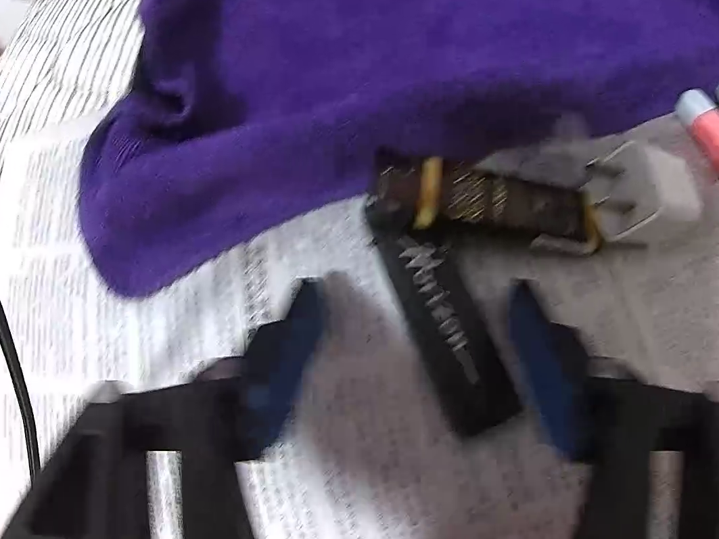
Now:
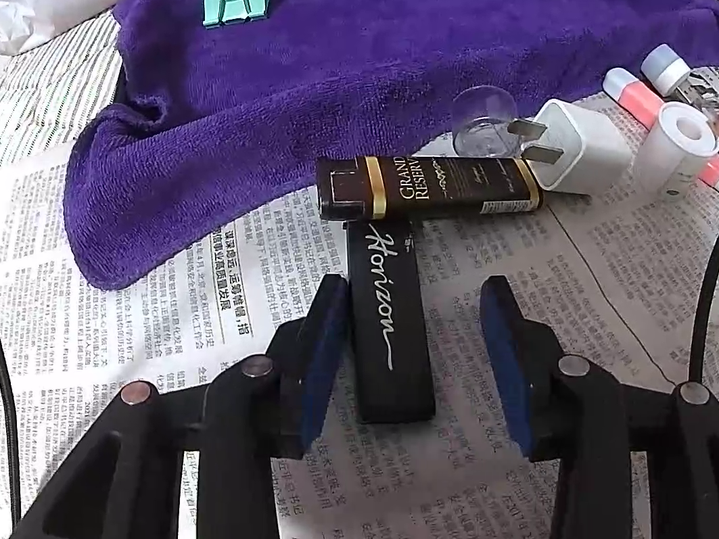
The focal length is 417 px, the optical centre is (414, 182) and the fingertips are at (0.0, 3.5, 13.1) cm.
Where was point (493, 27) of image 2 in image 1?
[564, 15]
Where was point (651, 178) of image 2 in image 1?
[712, 234]
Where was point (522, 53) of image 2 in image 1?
[605, 71]
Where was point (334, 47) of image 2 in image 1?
[386, 24]
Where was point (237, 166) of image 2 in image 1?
[268, 180]
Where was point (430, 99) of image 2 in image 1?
[496, 115]
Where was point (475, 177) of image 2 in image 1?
[535, 207]
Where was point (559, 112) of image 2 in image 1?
[637, 158]
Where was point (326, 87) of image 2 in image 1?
[373, 105]
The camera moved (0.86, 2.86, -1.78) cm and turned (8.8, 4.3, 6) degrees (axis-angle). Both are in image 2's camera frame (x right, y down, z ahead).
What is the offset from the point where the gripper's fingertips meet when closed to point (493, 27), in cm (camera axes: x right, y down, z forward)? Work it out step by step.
In image 1: (564, 15)
Lens distortion: too large to triangulate
Depth ~ 22.2 cm
Right of the camera ~ 4.5 cm
Down from the camera ~ -8.8 cm
Offset = (right, down, depth) - fingertips = (4.5, -8.8, 22.2) - (0.0, 3.5, 13.1) = (4.5, -12.3, 9.1) cm
Between the fingers? no
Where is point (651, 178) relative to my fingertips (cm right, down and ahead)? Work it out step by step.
In image 1: (712, 234)
Lens distortion: noticeable, but triangulation still works here
Without the rotation = (712, 234) rotated by (-8.8, -4.3, -6) degrees = (681, 267)
Disparity in y = 267 - 178 = 89 px
Pixels from centre = 267 - 182 = 85 px
Depth = (focal length * move down - pixels from centre * move ahead) / disparity = (417 * 2.86 - 85 * (-1.78)) / 89 = (1192.62 - (-151.3)) / 89 = 1343.92 / 89 = 15.1 cm
Right of the camera ~ 9.7 cm
Down from the camera ~ -0.2 cm
Offset = (right, down, depth) - fingertips = (9.7, -0.2, 15.1) - (0.0, 3.5, 13.1) = (9.7, -3.7, 2.0) cm
Between the fingers? no
